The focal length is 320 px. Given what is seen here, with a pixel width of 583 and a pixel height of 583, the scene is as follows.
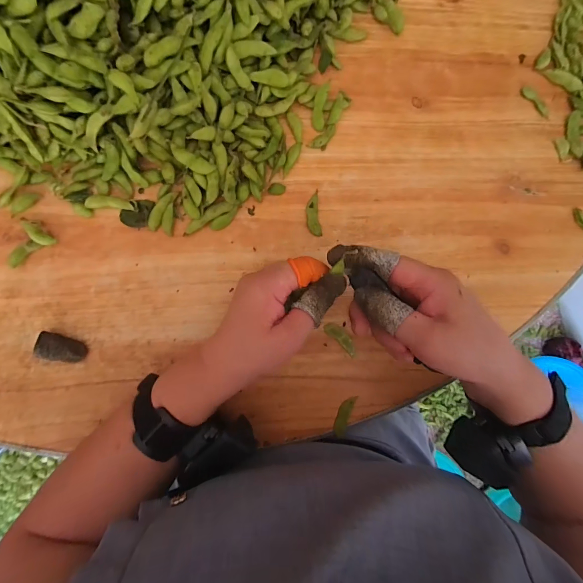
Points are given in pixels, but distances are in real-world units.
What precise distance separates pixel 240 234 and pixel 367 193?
0.14m

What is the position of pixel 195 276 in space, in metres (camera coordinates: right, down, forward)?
(-0.093, -0.014, 0.311)

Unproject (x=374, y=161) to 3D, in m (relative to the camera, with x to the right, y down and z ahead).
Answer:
(0.085, -0.133, 0.329)

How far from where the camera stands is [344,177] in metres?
0.33

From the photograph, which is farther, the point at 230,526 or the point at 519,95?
the point at 519,95

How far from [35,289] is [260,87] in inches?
11.07

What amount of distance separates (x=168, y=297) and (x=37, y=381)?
141mm

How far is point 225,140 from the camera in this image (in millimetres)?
301

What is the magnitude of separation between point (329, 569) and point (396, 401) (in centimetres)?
18.3

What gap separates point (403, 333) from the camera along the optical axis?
22.1cm

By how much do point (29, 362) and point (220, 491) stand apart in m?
0.22

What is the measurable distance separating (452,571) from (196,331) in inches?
10.03

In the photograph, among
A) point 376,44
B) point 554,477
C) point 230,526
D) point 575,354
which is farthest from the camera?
point 575,354

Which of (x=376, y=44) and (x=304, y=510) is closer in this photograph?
(x=304, y=510)

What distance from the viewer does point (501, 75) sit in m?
0.34

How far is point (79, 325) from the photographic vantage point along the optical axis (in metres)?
0.30

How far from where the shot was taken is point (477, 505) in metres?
0.22

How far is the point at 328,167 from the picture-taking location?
0.32m

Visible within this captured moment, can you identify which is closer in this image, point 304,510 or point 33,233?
point 304,510

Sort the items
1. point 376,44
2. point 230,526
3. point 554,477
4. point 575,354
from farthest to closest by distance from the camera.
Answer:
point 575,354 → point 376,44 → point 554,477 → point 230,526

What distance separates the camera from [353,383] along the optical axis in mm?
324

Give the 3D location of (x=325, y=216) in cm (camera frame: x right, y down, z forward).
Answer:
(3.4, -7.6, 32.3)

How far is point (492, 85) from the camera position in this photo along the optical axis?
1.125 ft
